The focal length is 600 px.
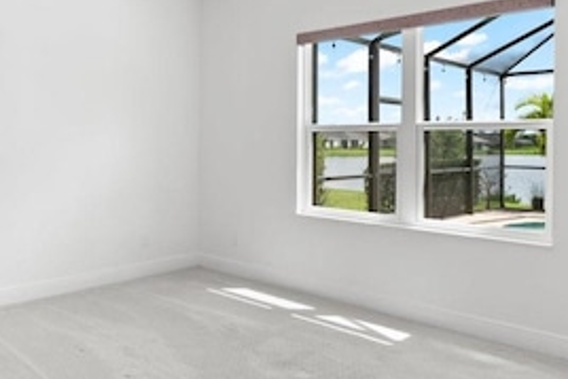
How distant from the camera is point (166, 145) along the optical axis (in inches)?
206

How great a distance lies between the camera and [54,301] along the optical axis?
13.8ft

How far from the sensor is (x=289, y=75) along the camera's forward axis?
491 centimetres

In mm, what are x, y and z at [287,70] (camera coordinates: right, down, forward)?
(-10, -978, 4919)

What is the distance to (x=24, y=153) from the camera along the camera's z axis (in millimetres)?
4109

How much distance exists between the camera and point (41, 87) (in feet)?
13.7

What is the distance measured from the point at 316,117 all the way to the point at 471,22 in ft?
4.42

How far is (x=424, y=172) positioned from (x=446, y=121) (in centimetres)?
38

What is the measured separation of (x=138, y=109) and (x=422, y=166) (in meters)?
2.28

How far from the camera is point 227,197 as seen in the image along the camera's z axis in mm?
5361

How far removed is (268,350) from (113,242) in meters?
1.89

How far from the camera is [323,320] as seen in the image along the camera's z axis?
415cm

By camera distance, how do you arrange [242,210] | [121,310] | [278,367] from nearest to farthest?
1. [278,367]
2. [121,310]
3. [242,210]

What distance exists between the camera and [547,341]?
379 cm

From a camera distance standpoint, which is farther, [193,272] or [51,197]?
[193,272]

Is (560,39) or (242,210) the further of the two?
(242,210)

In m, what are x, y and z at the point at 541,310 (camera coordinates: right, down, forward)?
(1.39, 0.65, 3.81)

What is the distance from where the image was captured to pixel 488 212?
13.9 feet

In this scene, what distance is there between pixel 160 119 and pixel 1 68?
156cm

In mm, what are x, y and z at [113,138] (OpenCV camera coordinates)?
(-1420, -423, 4761)

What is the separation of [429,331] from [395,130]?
4.53 ft

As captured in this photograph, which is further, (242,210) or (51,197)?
(242,210)

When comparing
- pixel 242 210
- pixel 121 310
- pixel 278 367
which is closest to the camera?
pixel 278 367
